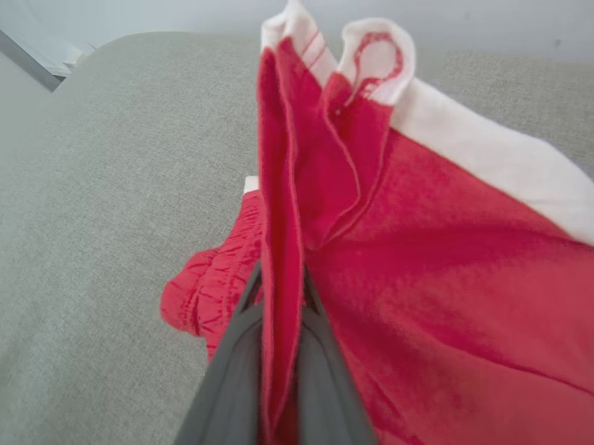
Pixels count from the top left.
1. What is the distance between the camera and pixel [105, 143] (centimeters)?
It's roughly 27.3 cm from the lens.
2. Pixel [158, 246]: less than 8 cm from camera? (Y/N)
N
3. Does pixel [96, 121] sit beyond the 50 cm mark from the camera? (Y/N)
N
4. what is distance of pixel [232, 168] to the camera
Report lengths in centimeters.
About 19.6 cm from the camera.
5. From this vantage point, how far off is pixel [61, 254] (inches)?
About 8.8 in.
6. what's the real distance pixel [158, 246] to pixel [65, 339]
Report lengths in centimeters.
Best guess: 9.1 cm.
